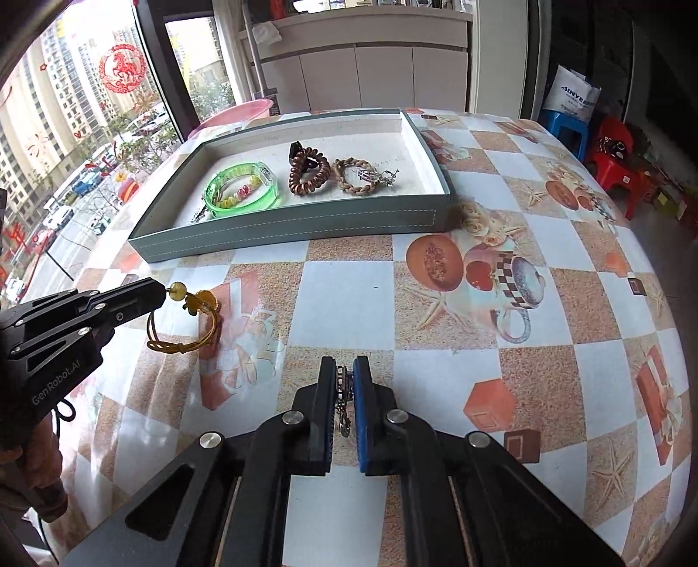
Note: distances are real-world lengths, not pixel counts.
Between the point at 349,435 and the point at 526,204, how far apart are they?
253 millimetres

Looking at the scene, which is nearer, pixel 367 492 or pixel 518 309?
pixel 367 492

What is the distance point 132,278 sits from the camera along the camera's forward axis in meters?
0.215

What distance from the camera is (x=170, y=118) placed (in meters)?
0.830

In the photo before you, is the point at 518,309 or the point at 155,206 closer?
the point at 518,309

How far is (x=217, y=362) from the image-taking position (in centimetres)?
15.7

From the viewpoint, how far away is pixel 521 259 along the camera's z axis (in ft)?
0.562

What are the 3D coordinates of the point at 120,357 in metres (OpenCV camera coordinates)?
(-0.187, 0.051, 0.166)

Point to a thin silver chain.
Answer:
(344, 401)

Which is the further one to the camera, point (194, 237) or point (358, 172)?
point (358, 172)

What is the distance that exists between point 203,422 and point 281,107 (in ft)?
5.304

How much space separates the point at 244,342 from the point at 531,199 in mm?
289

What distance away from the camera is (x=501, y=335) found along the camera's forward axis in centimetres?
14.3

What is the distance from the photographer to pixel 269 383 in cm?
14.6

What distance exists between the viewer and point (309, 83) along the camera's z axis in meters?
1.095

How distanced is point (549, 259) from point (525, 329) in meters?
0.076

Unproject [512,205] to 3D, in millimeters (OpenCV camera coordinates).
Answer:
(162, -88, 206)

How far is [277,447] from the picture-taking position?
0.205 ft

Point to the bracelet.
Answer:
(191, 322)
